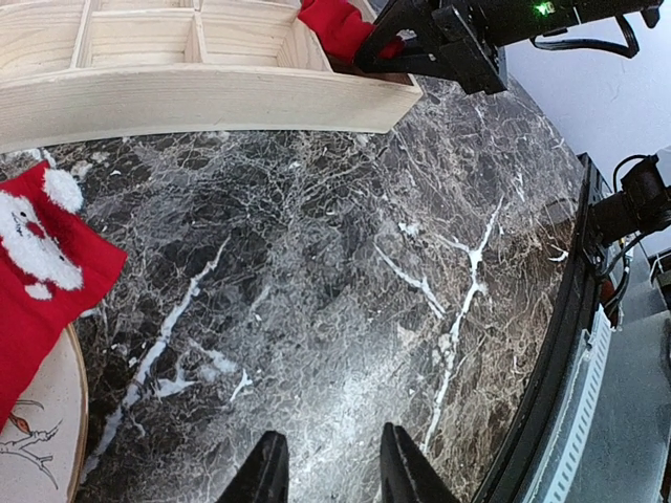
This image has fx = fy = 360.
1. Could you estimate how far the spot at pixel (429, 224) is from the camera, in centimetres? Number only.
26.9
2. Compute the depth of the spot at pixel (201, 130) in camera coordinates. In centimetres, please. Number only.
21.1
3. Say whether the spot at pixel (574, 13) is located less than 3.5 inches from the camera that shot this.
Nope.
